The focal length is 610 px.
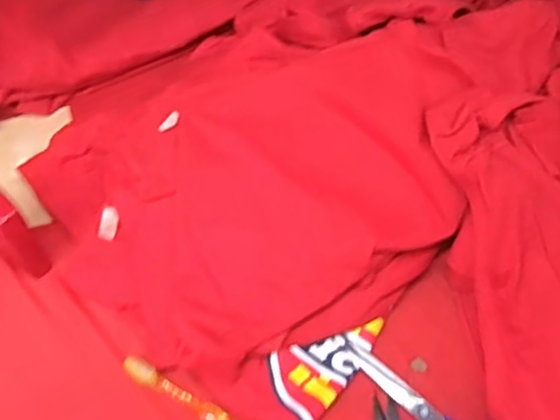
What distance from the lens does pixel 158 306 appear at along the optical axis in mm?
455

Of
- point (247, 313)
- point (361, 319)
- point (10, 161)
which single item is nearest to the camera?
point (247, 313)

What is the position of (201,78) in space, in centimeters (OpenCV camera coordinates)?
(-7.2, -12.0, 57.3)

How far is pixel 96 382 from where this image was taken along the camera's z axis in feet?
1.564

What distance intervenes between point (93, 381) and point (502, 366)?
322mm

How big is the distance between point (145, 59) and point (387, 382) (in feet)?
1.281

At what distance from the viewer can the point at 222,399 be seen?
472mm

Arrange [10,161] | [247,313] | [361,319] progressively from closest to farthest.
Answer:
[247,313] → [361,319] → [10,161]

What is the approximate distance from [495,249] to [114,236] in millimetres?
306

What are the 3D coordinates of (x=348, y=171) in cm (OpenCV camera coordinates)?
(5.3, -3.0, 48.4)

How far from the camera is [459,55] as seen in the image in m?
0.503

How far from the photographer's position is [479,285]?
1.611 feet

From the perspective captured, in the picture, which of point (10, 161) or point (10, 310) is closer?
point (10, 310)

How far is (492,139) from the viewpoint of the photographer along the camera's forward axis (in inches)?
19.80

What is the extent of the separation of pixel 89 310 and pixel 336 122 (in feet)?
0.839

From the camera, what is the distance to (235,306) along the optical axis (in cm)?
45.6

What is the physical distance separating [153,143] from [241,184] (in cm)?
7.6

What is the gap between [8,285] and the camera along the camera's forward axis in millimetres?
521

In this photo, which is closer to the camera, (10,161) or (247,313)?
(247,313)

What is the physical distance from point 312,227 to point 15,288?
10.24 inches

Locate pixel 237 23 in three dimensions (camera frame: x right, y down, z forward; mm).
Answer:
(-42, -185, 627)

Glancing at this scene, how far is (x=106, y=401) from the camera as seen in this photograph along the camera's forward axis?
47.0cm

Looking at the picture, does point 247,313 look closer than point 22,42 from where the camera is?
Yes
